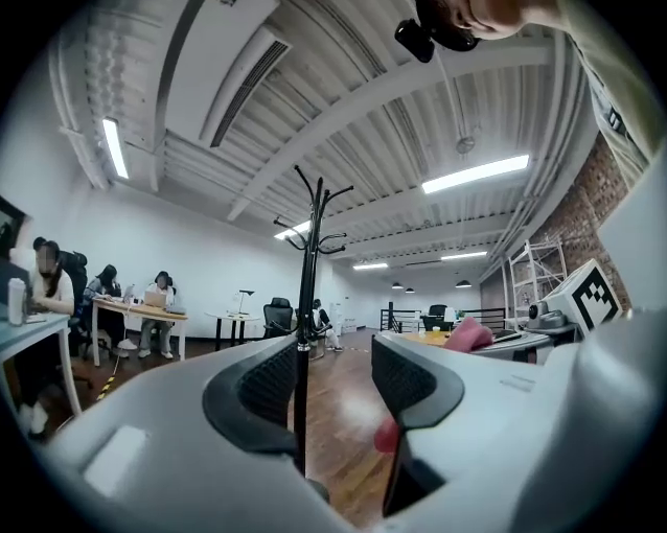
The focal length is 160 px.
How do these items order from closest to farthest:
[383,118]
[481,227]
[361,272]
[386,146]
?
[383,118] < [386,146] < [481,227] < [361,272]

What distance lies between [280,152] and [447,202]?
2865 millimetres

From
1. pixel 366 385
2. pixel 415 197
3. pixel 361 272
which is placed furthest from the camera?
pixel 361 272

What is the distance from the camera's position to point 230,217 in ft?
9.573

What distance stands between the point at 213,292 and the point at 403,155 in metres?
4.006

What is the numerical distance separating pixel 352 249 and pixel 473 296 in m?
4.399

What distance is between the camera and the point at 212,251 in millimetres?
2771

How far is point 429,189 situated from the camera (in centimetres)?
141.1

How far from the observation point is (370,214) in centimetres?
263.2

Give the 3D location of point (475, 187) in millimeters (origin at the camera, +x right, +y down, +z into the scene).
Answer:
(1952, -1075, 1569)

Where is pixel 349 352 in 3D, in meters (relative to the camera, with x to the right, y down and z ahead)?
(0.358, 1.945, 3.289)

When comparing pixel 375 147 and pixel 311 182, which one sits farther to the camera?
pixel 311 182

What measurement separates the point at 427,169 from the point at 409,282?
13.460 ft

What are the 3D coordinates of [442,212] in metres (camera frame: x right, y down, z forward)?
(2.212, -1.080, 2.699)

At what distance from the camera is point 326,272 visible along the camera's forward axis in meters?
5.176

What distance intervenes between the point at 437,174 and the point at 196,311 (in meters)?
4.764

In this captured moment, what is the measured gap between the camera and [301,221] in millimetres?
3540

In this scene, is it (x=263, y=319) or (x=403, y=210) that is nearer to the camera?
(x=403, y=210)

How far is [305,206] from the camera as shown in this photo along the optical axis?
9.739ft

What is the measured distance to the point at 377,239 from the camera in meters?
4.148

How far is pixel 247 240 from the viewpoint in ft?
11.036

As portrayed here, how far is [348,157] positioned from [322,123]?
72.0cm

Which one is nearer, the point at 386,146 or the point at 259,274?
the point at 386,146
